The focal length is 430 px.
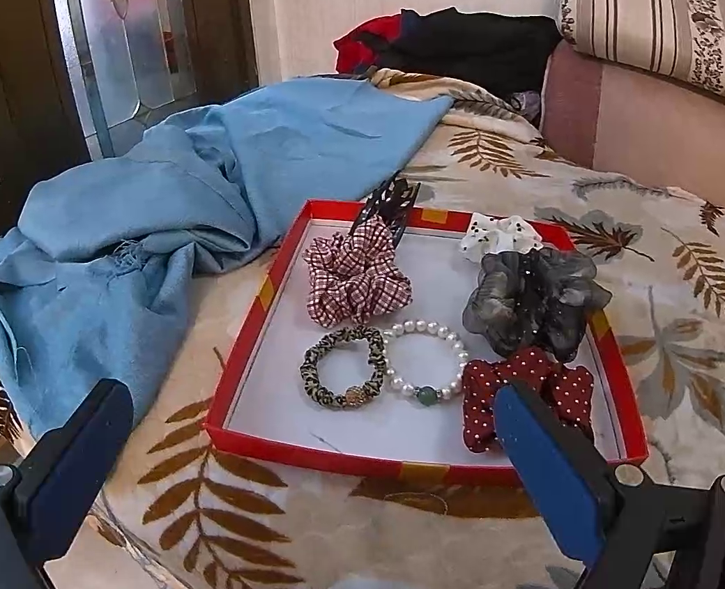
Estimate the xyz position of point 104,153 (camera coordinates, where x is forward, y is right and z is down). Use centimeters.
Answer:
(85.0, -61.1, -33.1)

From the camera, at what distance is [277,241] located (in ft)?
1.321

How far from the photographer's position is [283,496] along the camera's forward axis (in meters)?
0.225

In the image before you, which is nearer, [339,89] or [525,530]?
[525,530]

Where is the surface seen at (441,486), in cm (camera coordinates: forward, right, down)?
(22.5, 4.7, 10.9)

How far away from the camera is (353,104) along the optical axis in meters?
0.685

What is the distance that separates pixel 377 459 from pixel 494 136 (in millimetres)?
582

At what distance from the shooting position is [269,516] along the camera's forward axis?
21.7cm

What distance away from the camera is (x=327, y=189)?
0.466 meters

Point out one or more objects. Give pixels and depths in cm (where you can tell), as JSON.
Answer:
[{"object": "pearl bracelet", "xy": [424, 360]}, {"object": "red-rimmed tray", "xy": [248, 341], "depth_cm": 28.8}, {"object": "leopard hair tie", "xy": [343, 366]}, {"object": "white bow", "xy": [500, 231], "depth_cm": 36.7}, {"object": "blue cloth", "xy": [178, 223], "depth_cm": 33.7}, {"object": "red dotted scrunchie", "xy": [527, 366], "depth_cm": 24.2}]

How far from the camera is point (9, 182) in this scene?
0.647 m

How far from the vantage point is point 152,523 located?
0.724 ft

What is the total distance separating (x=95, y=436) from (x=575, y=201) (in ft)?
1.841

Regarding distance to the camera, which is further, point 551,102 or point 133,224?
point 551,102

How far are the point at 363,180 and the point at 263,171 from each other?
119 mm

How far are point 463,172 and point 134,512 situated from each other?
20.59 inches

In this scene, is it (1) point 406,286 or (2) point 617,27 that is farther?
(2) point 617,27

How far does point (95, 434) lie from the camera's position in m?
0.081
